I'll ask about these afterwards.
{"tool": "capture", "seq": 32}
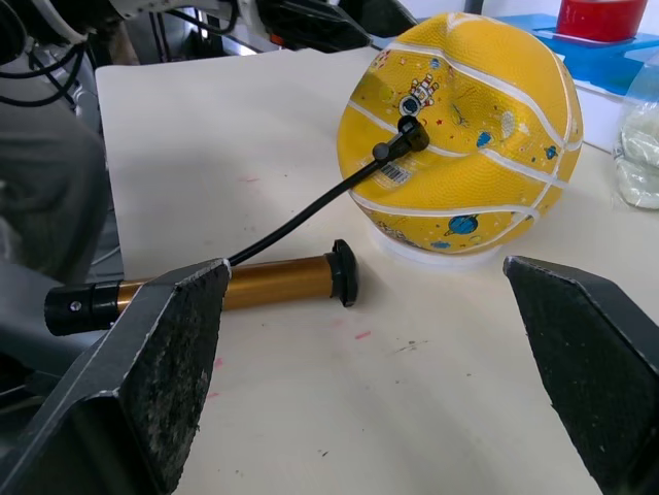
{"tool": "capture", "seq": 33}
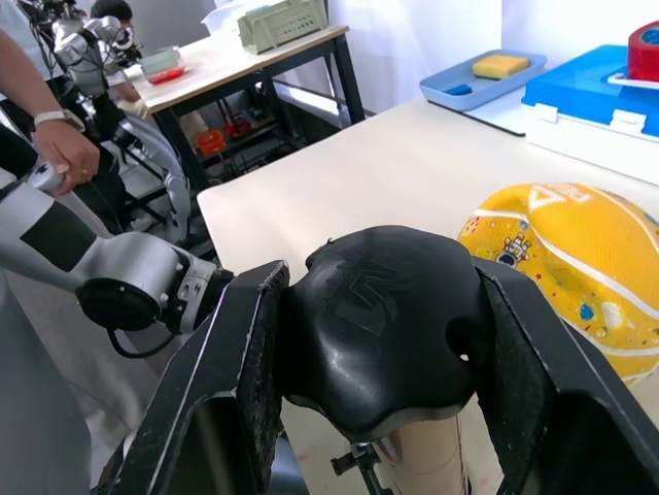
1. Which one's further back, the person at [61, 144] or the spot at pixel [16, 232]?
The person at [61, 144].
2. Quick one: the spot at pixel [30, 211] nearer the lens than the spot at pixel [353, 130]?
Yes.
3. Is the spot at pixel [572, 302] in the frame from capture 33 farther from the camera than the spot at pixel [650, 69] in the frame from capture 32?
No.
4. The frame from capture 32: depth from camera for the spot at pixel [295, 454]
20.0cm.
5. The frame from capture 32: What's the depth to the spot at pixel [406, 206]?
25.1cm.
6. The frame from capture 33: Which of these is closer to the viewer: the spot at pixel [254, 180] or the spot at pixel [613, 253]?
The spot at pixel [613, 253].
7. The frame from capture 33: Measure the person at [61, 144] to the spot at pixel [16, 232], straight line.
38.6cm.
